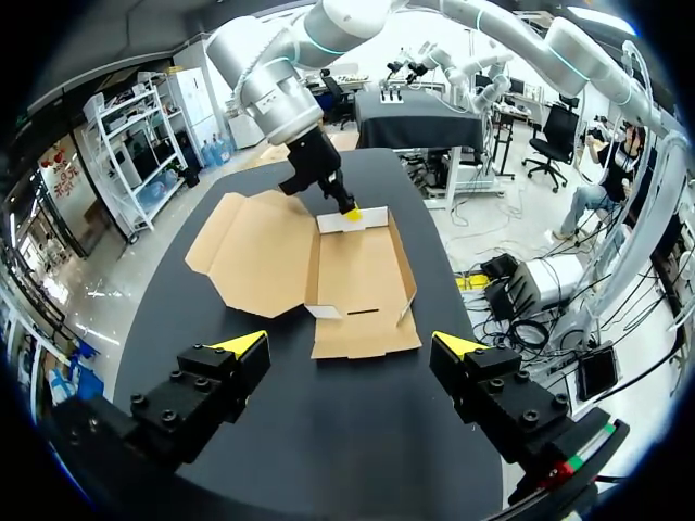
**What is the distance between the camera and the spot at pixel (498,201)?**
1692 millimeters.

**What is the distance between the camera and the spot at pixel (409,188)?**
533 millimeters.

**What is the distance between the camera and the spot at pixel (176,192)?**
2776 millimeters.

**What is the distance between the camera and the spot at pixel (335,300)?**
343 millimeters.

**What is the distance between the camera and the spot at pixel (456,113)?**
1099 millimeters.

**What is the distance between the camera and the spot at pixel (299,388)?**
256 millimeters.

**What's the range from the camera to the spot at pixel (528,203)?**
1649 millimeters.

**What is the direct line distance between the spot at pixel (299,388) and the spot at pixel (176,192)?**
3852 millimeters.

